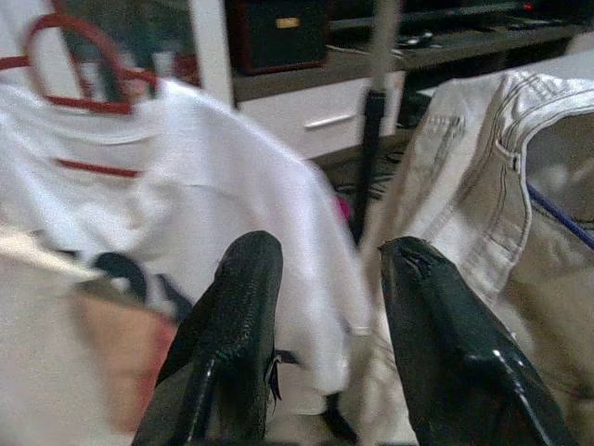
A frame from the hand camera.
1. Checking: how far is the cream garment near (474, 186) from my camera right now? A rough figure will do.
30 cm
2. Is the point at (73, 255) located more distant from the camera compared to the point at (368, 209)?
no
3. What's the distance to the point at (523, 222) from the camera position? A rough figure will do.
27 cm
4. Say the depth of the point at (311, 342). A rough figure will do.
31 cm
5. What distance is the point at (155, 178) from the camera at? A rough figure will do.
26 cm
6. How far away from the viewer does the point at (210, 223) sit? A rough figure will do.
29 cm
7. What's the depth to the point at (333, 229)? A rough figure will do.
28 cm
